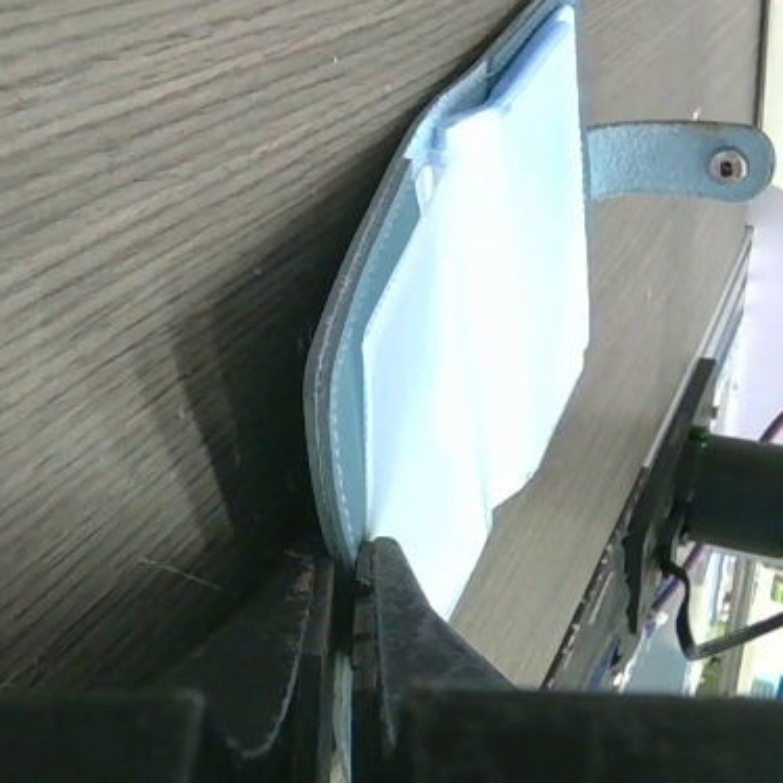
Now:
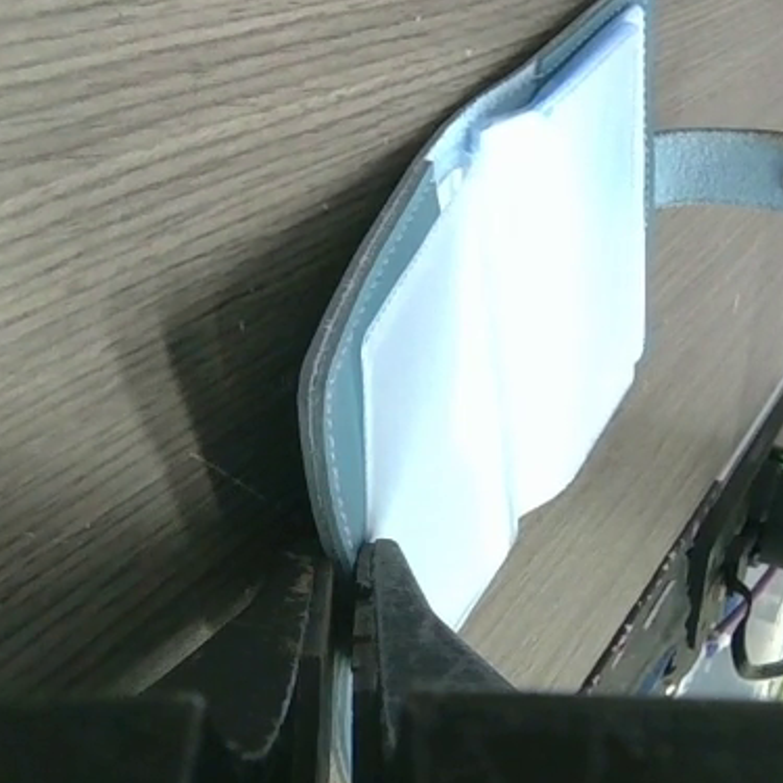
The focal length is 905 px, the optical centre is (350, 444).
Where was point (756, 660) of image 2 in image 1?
[698, 638]
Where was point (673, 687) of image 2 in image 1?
[620, 675]
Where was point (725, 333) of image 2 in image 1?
[641, 325]
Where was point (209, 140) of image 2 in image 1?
[131, 221]
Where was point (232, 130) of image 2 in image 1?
[154, 206]
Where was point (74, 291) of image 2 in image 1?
out of view
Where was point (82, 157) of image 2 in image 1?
out of view
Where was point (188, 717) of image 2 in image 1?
on the gripper
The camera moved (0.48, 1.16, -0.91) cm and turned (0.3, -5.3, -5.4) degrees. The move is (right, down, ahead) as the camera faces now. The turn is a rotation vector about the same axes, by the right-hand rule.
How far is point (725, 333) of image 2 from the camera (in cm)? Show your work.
Match in image 1: (641, 325)
Lens distortion: small
Without the rotation = (641, 325) rotated by (-0.3, 5.3, 5.4) degrees = (746, 359)
Disparity in y = 359 - 333 = 26 px
Pixels from centre = 359 - 444 = -85 px
Depth = (focal length * move down - pixels from centre * move ahead) / disparity = (905 * 1.16 - (-85) * (-0.91)) / 26 = (1049.8 - 77.35) / 26 = 972.45 / 26 = 37.4 cm
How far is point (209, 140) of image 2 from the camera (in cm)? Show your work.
Match in image 1: (131, 221)
Lens distortion: small
Without the rotation = (131, 221) rotated by (-0.3, 5.3, 5.4) degrees = (239, 214)
Disparity in y = 214 - 140 = 74 px
Pixels from centre = 214 - 444 = -230 px
Depth = (focal length * move down - pixels from centre * move ahead) / disparity = (905 * 1.16 - (-230) * (-0.91)) / 74 = (1049.8 - 209.3) / 74 = 840.5 / 74 = 11.4 cm
